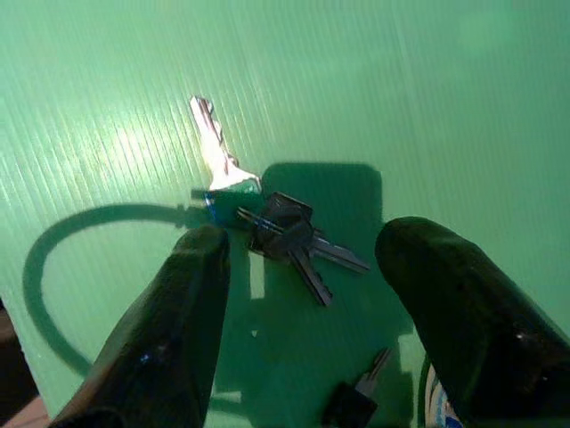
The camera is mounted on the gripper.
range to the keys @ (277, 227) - 0.132 metres.
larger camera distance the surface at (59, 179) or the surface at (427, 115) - The surface at (427, 115).
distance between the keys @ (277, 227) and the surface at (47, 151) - 0.084 metres.
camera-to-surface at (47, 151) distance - 0.122 metres.
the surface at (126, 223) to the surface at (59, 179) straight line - 0.027 metres.
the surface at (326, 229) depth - 0.143 metres.
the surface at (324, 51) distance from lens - 0.141 metres.
